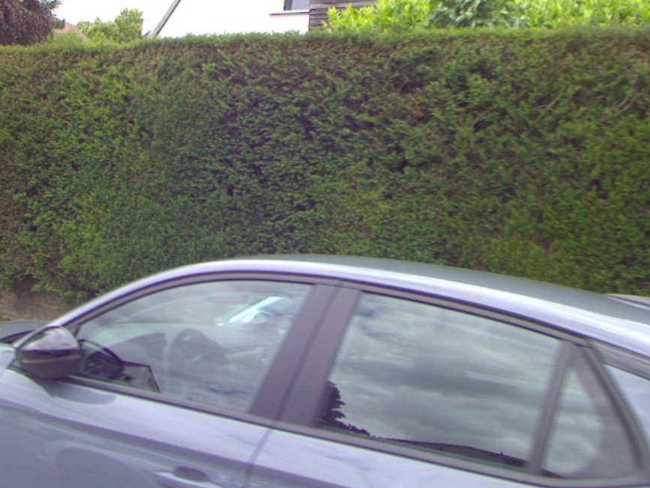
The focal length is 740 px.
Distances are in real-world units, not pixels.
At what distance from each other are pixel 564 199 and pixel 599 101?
59 cm

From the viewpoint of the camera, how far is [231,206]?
575 cm

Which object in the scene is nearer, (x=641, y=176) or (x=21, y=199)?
(x=641, y=176)

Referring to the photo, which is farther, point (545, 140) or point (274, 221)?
point (274, 221)

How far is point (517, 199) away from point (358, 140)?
119cm

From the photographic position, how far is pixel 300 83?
18.1 ft

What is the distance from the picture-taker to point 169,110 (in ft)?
19.5

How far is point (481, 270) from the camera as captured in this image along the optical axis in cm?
491

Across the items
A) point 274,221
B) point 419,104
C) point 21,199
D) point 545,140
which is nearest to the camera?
point 545,140

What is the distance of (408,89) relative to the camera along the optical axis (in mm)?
5453

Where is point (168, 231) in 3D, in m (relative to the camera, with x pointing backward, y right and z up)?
(-5.99, -1.29, 0.10)

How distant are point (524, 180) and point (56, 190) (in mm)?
4124

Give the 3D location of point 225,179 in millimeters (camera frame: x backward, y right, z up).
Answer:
(-5752, -787, 486)

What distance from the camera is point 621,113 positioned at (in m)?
4.56

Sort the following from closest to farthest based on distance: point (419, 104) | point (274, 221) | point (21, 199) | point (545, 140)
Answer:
point (545, 140)
point (419, 104)
point (274, 221)
point (21, 199)

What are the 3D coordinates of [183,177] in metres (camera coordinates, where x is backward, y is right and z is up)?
(-5.93, -1.15, 0.52)

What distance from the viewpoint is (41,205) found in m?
6.91

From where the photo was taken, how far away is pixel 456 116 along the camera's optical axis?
498 centimetres

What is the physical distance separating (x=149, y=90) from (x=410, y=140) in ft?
7.60

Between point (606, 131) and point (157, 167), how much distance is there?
3379 mm

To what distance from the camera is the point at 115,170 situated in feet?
20.7

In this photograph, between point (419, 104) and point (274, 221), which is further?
point (274, 221)

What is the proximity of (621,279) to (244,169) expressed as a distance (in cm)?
269
